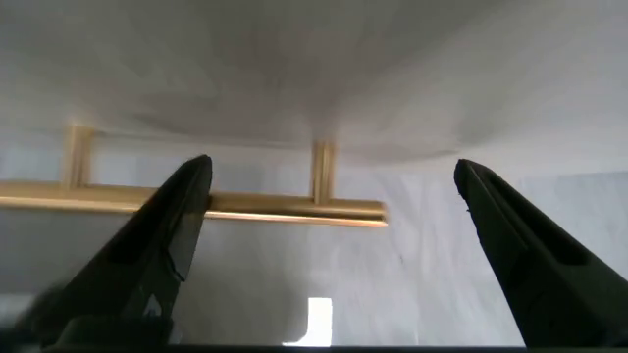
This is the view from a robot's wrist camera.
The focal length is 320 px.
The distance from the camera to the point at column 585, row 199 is 24.1 in.
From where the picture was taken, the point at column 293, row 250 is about 22.0 in away.
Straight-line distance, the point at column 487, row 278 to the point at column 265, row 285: 16.3 in.
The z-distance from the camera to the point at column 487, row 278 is 23.6 in.
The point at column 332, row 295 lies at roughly 22.2 in from the camera.
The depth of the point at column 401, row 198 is 22.6 in.
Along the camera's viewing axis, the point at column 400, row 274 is 22.8 in out.
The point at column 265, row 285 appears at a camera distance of 21.9 in.
